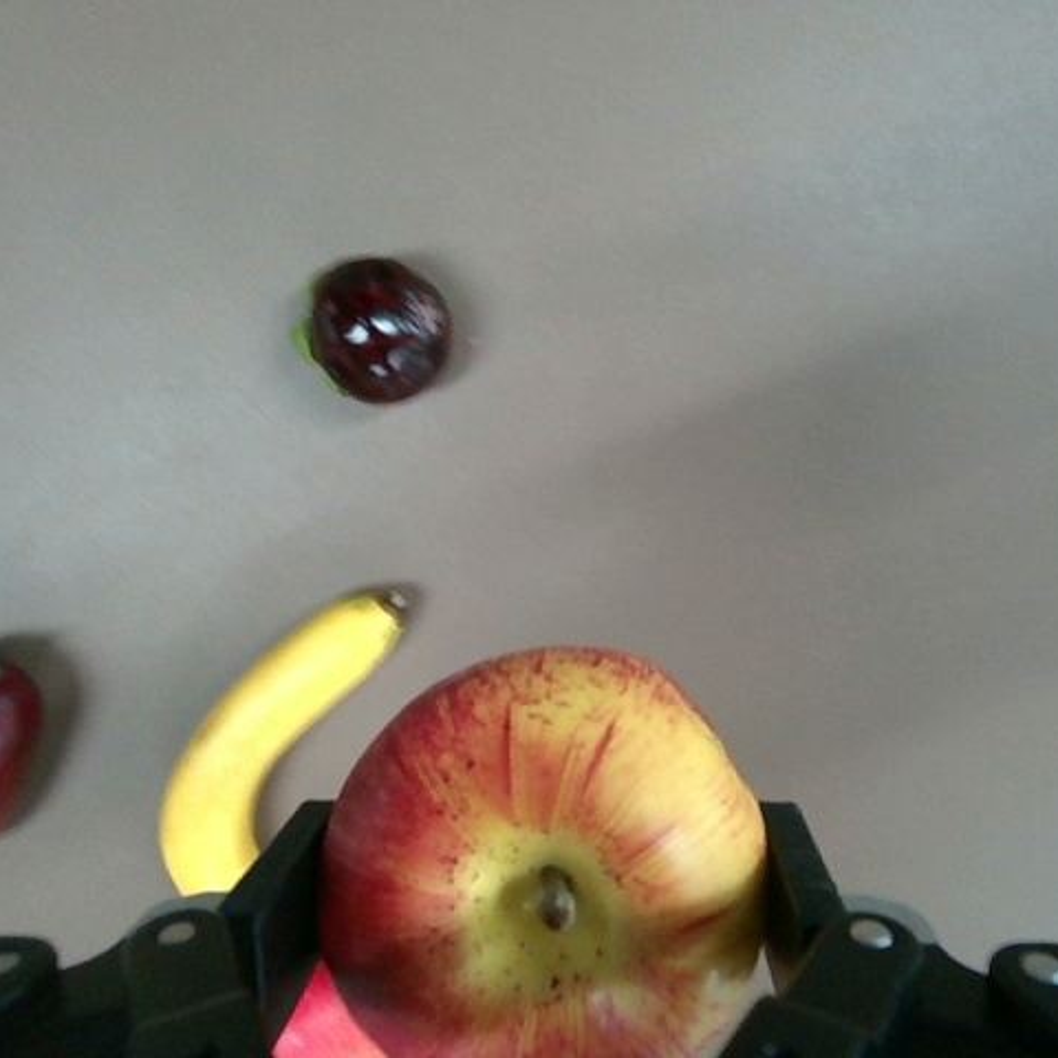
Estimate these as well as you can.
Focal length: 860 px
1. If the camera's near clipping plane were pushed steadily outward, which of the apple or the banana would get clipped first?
the apple
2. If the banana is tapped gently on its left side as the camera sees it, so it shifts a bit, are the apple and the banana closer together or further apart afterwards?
closer together
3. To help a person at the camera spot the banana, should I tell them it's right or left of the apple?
left
